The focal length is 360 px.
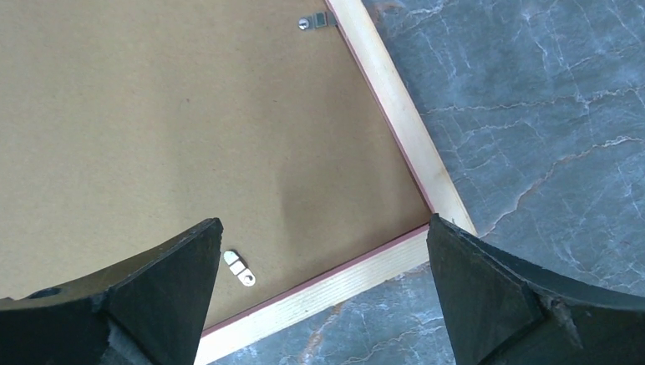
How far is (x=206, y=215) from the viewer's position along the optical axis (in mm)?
216

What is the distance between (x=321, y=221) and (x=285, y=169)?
0.120ft

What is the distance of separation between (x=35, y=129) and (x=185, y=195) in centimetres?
10.3

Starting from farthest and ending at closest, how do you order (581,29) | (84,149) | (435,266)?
(84,149) > (581,29) > (435,266)

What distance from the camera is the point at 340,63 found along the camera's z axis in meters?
0.21

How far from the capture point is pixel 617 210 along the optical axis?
0.20 meters

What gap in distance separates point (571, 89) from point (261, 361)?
0.779 ft

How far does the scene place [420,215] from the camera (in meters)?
0.21

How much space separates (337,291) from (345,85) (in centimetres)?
11.7

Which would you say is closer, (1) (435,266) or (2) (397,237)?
(1) (435,266)

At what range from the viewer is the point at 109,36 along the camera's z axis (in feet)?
0.71

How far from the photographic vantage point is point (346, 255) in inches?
8.30

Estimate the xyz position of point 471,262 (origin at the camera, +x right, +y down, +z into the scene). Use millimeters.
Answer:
(43, 23, 102)

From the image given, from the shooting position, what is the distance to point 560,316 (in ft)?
0.21

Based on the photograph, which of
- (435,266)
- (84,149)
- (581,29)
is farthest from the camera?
(84,149)

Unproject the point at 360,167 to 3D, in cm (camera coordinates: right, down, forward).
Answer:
(2.2, -0.9, 20.8)

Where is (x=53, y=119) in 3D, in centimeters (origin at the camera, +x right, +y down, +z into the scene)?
(-16.4, -3.8, 22.1)

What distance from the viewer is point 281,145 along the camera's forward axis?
21.1 cm

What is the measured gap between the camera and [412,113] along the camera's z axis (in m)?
0.20

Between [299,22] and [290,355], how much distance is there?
196 millimetres

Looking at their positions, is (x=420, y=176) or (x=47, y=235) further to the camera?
(x=47, y=235)

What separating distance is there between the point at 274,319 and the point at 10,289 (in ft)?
0.56

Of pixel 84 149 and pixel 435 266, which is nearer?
pixel 435 266
